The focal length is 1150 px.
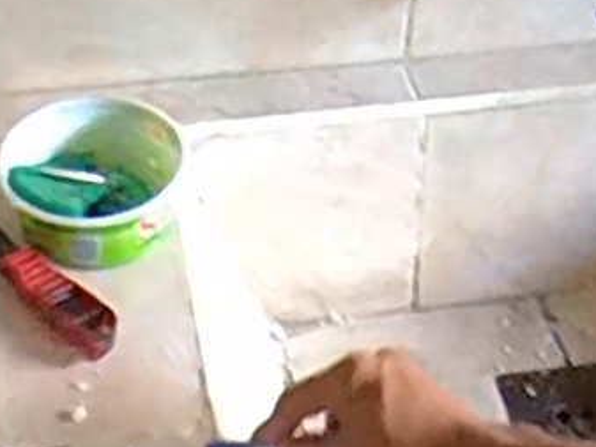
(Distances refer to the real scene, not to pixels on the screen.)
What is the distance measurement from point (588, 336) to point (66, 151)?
45.7cm

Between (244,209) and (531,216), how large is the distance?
0.242m

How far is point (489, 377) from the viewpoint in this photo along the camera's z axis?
2.942 feet

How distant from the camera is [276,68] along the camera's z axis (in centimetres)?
86.2

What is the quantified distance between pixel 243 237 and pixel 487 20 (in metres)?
0.248

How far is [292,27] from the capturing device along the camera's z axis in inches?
32.91

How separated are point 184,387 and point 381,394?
0.496 feet

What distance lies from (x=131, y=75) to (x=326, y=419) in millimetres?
356

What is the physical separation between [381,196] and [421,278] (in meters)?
0.088

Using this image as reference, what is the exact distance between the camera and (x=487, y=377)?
0.896 m

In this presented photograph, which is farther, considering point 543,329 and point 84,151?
point 543,329

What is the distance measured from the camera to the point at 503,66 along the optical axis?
0.886m

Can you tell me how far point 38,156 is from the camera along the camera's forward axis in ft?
2.400

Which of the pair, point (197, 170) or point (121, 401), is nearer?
point (121, 401)

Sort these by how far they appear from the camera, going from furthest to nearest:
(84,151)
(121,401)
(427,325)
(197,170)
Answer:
(427,325) → (197,170) → (84,151) → (121,401)

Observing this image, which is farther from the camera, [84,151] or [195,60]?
[195,60]

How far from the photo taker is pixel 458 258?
0.928 metres

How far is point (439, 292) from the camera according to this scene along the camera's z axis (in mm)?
930

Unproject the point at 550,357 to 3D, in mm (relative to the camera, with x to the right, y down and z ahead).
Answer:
(200, 106, 910)

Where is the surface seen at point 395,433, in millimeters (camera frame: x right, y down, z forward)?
(43, 93, 512)

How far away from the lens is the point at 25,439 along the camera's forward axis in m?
0.619

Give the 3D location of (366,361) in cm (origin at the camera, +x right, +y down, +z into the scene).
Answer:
(3.3, 6.6, 55.4)

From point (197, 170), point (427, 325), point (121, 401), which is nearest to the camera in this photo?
point (121, 401)
